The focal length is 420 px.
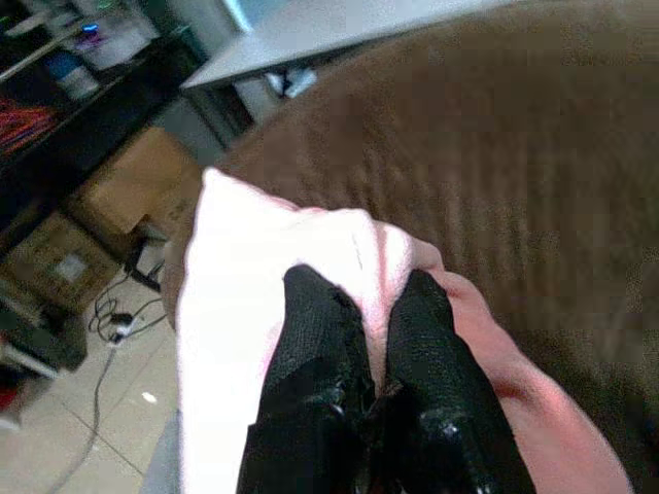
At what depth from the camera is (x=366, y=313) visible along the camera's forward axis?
7.4 centimetres

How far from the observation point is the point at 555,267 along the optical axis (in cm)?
39.5

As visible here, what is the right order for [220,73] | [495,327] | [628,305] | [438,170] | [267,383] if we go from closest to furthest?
1. [267,383]
2. [495,327]
3. [628,305]
4. [438,170]
5. [220,73]

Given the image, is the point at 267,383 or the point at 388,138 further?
the point at 388,138

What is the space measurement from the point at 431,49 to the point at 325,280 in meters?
0.433

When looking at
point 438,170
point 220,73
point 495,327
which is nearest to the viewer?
point 495,327

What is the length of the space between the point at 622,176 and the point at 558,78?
98mm

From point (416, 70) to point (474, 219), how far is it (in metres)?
0.171

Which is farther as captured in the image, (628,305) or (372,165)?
(372,165)

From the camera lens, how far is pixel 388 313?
7.5 centimetres

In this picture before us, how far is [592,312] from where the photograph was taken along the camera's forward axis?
385 mm

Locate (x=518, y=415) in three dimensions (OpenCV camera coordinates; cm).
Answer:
(4.1, 3.8, 9.1)

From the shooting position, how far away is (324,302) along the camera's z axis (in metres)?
0.073

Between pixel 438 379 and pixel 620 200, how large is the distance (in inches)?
13.74

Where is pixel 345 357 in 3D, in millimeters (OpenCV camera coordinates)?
(2, 17, 63)

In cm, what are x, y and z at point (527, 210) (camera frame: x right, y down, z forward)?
(18.7, -3.1, 39.4)

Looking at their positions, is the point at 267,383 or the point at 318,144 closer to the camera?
the point at 267,383

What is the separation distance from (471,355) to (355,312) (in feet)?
0.065

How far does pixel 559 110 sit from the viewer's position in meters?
0.353

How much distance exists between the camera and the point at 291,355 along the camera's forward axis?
65mm

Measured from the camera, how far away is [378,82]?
0.475 metres

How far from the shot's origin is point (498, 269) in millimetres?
443

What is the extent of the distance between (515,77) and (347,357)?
39.3 centimetres
